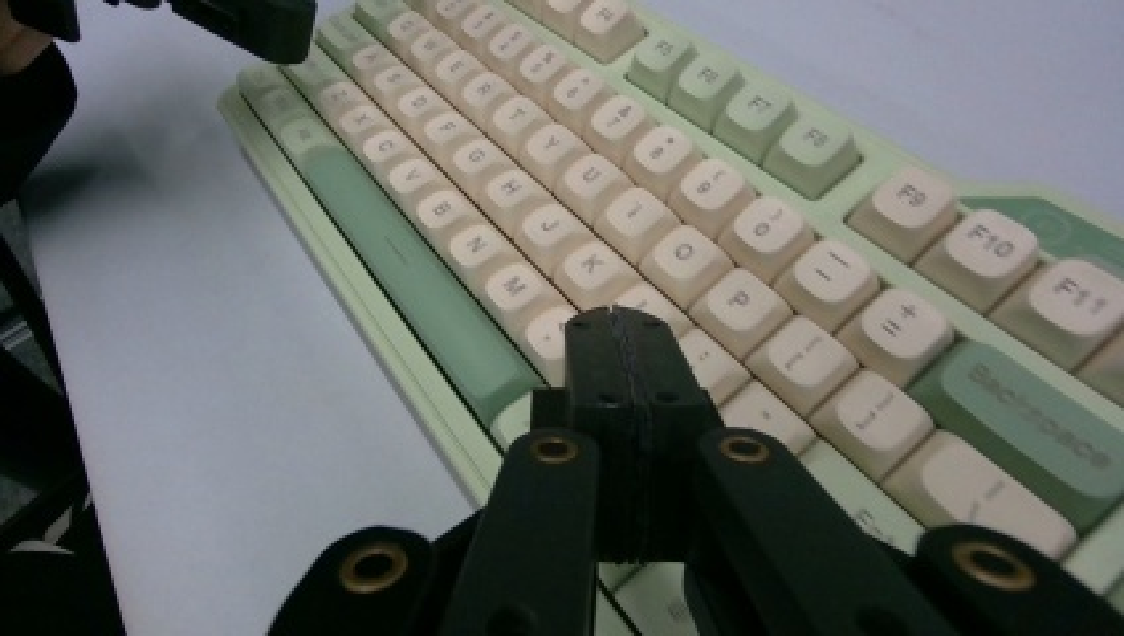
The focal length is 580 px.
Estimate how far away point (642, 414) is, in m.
0.07
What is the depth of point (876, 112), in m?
0.20
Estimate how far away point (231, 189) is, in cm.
23.6
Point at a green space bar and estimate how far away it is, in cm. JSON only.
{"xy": [481, 364], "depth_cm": 14.3}
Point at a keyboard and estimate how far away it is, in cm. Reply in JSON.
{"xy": [531, 165], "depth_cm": 17.5}
